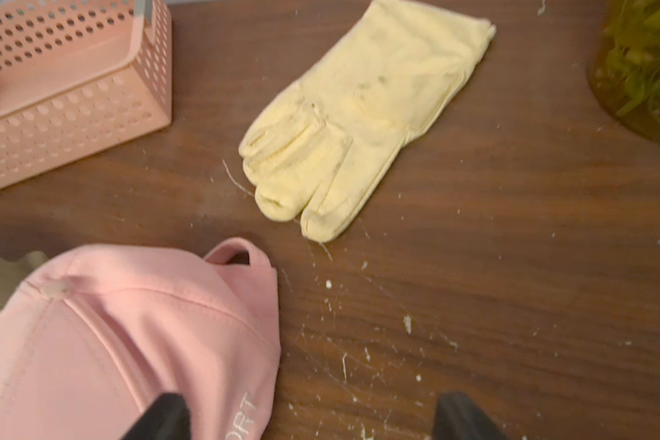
In a horizontally flipped copy of this photo, is the pink baseball cap at column 122, row 325 to the left or right of the cream glove?
Right
Which direction, as seen by the camera, would carry the pink baseball cap at column 122, row 325 away from the cream glove rather than toward it: right or left?
Left
Using the usual image convention with the origin at the top-left corner, which has a greater row index: the cream glove or the pink baseball cap at column 122, row 325?
The pink baseball cap
